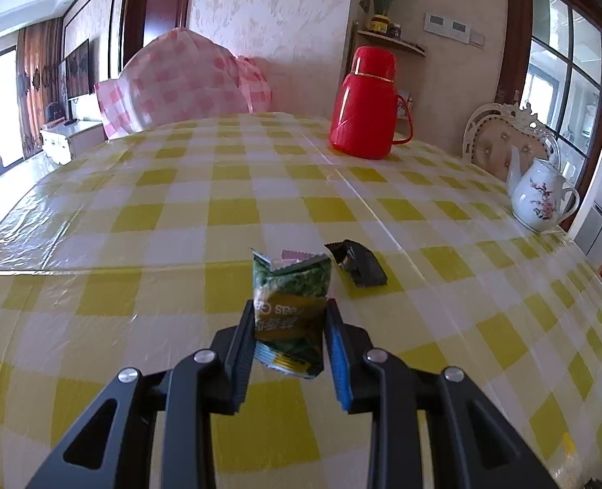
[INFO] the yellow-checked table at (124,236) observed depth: 22.3 cm
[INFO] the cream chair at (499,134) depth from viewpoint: 89.7 cm
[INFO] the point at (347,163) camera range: 45.7 cm
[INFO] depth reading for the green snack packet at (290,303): 11.1 cm
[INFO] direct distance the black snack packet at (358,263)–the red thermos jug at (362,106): 37.4 cm
